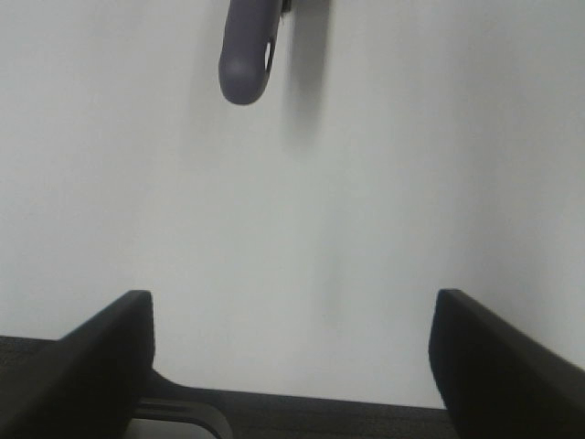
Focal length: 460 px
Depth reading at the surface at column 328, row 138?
374 mm
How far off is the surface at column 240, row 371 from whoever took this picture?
339 mm
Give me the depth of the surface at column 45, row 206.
356 mm
